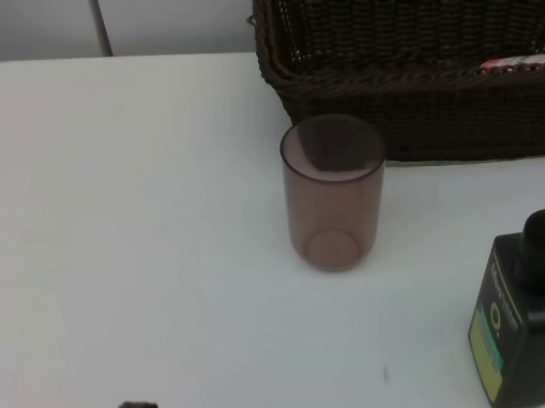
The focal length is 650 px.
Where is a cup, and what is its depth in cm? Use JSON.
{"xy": [331, 194], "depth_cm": 40.5}
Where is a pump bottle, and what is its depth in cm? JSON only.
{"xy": [531, 311], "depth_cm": 33.3}
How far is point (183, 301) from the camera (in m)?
0.452
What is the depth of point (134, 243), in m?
0.484
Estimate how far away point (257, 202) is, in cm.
51.6
